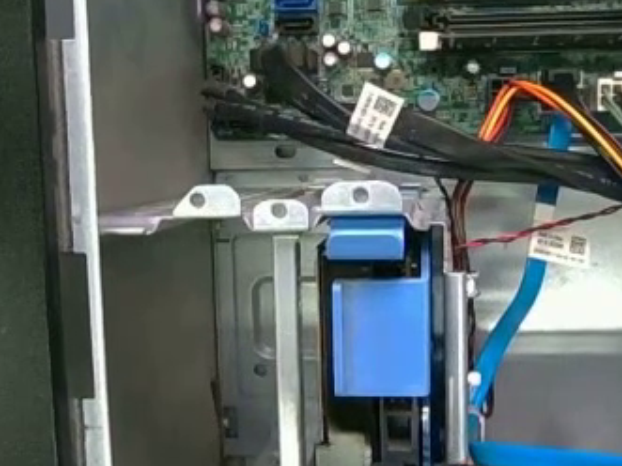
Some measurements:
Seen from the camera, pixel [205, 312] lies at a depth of 0.317 metres.
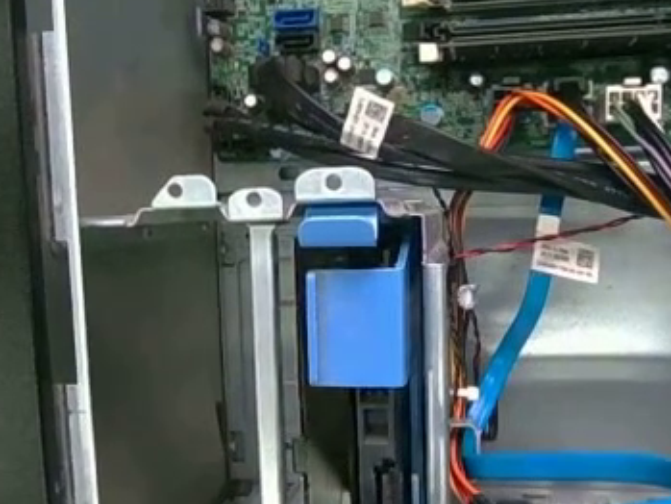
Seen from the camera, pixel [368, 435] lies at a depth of 0.174 metres.
